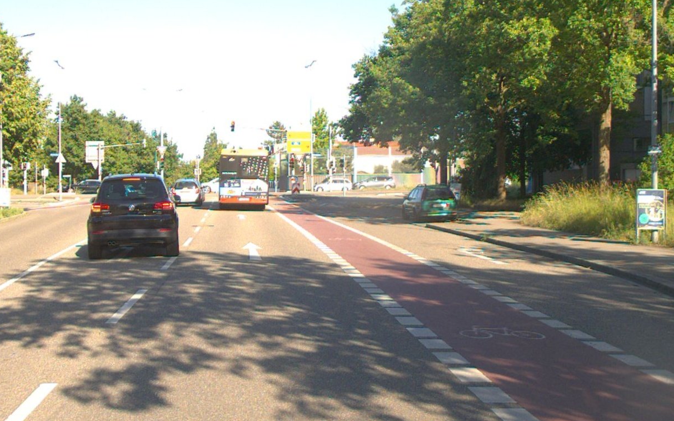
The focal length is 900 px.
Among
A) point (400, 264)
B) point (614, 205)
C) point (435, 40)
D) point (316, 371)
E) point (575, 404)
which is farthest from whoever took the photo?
point (435, 40)

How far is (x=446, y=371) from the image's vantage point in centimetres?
763

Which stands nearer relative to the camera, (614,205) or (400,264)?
(400,264)

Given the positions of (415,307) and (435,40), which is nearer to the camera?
(415,307)

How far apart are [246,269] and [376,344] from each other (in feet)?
23.8

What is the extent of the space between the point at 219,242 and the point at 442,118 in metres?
18.5

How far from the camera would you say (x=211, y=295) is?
12.2m

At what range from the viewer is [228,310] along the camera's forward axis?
10.8 metres

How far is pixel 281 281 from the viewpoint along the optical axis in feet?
46.0

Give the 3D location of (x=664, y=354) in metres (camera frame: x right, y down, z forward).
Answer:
(3.09, 1.30, 8.74)

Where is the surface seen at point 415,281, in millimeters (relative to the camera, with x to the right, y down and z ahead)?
(1233, 1072, 14305)

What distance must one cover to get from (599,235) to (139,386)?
19668 millimetres

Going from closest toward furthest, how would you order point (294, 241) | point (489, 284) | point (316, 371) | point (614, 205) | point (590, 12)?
point (316, 371)
point (489, 284)
point (294, 241)
point (614, 205)
point (590, 12)

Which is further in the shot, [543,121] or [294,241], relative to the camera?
[543,121]

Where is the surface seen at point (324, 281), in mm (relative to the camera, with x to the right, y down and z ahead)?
(-210, 1065, 14182)

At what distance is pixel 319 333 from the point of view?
933 cm

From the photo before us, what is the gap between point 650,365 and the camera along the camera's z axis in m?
8.24

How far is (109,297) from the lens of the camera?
1198cm

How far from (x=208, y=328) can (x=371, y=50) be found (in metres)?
47.3

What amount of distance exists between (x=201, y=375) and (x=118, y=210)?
34.0 ft

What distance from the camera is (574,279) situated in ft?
50.5

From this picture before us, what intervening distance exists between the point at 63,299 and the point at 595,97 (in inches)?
935

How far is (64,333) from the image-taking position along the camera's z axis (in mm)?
9145
